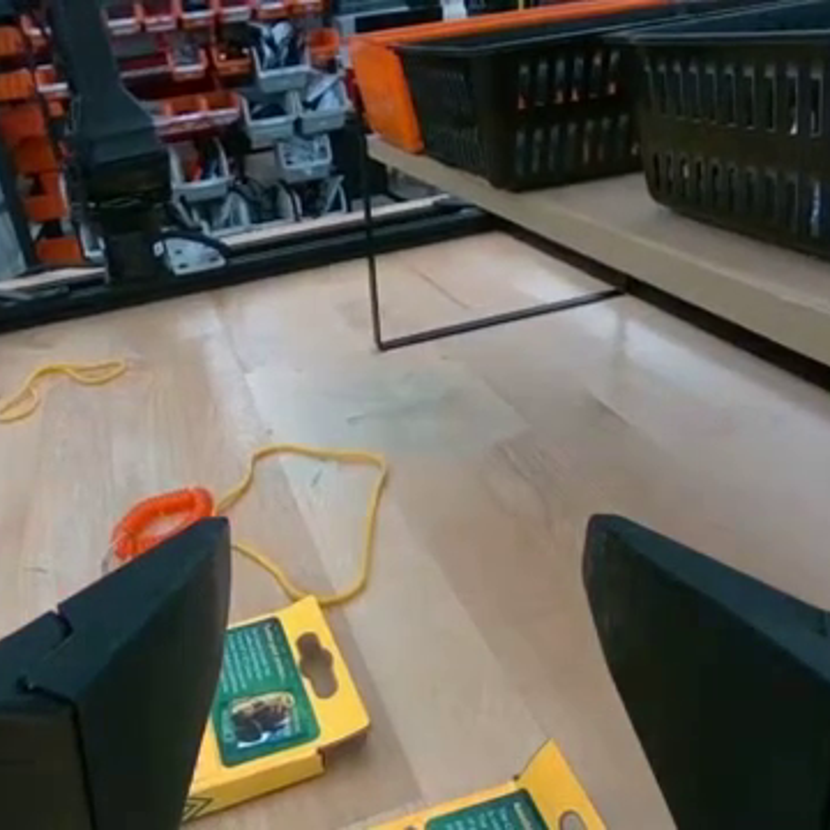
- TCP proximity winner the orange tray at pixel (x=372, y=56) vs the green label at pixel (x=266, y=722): green label
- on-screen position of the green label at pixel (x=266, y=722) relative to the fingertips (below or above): below
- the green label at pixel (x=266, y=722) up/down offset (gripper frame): down 13.4 cm
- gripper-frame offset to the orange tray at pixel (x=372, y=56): right 0.8 cm, up 9.7 cm, forward 33.5 cm
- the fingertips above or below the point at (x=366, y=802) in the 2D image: above
